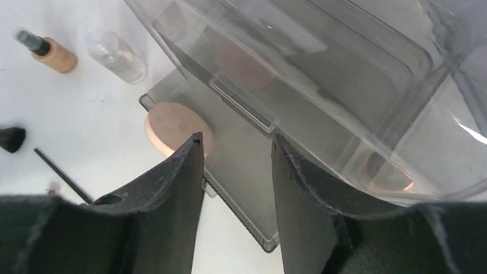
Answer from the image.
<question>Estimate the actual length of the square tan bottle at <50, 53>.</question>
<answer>About 91 mm.</answer>
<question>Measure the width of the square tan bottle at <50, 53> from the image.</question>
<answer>Around 35 mm across.</answer>
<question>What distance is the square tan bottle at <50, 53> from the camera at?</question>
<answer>Looks like 422 mm.</answer>
